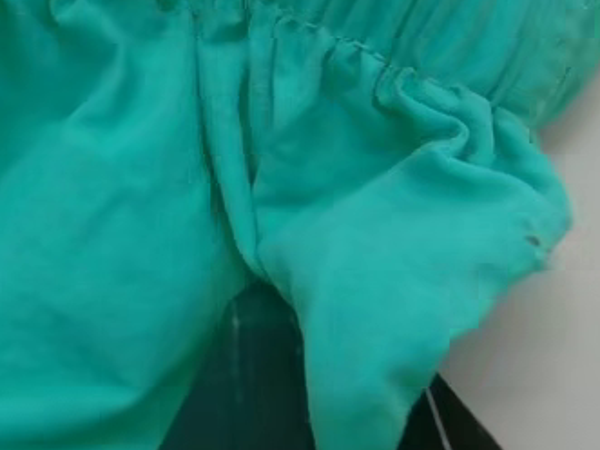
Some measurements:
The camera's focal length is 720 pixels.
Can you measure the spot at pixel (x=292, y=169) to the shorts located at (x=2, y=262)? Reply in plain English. As the crow flies, the spot at pixel (x=292, y=169) to the shorts located at (x=2, y=262) is 0.039 meters.
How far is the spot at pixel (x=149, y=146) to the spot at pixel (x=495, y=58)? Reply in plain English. The estimated distance from the spot at pixel (x=495, y=58) to the spot at pixel (x=149, y=146) is 0.043 meters.
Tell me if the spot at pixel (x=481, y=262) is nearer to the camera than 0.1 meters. Yes.
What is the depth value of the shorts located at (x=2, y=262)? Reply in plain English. The estimated depth of the shorts located at (x=2, y=262) from the camera is 0.088 meters.
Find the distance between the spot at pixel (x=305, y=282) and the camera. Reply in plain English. The camera is separated from the spot at pixel (x=305, y=282) by 0.072 meters.
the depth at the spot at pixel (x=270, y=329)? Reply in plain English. The spot at pixel (x=270, y=329) sits 0.068 meters from the camera.
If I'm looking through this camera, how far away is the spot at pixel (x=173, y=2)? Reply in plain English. Seen from the camera, the spot at pixel (x=173, y=2) lies at a depth of 0.089 meters.
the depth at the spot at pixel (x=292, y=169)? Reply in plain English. Seen from the camera, the spot at pixel (x=292, y=169) lies at a depth of 0.088 meters.
